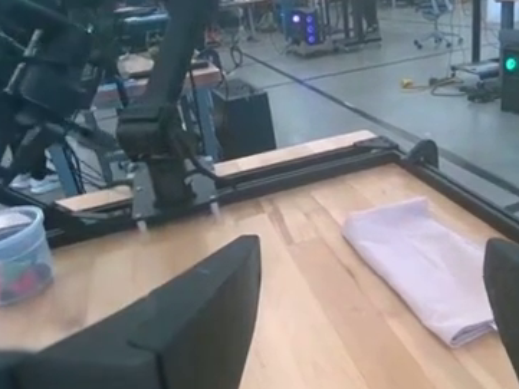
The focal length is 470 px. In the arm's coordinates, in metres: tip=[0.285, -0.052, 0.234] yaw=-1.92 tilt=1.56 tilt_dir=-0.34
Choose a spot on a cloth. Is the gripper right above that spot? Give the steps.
Cloth: at (426, 260)
Going straight down, the gripper lands: below the picture
Offset right in the picture ≈ 0.064 m
Offset up in the picture ≈ 0.349 m
Picture right, in the arm's axes = (cos(yaw), sin(yaw)) = (cos(-1.92), sin(-1.92)) = (-0.342, -0.940)
Picture up, in the arm's axes = (-sin(yaw), cos(yaw)) = (0.940, -0.342)
Move = offset right × picture right + offset up × picture up = 0.064 × (-0.342, -0.940) + 0.349 × (0.940, -0.342) = (0.306, -0.180) m
Target = tip + move = (0.285, -0.052) + (0.306, -0.180) = (0.591, -0.232) m
Length of the move = √(0.306² + (-0.180)²) = 0.355 m
Lined up (within 0.02 m)? 0.355 ≥ 0.02, so no
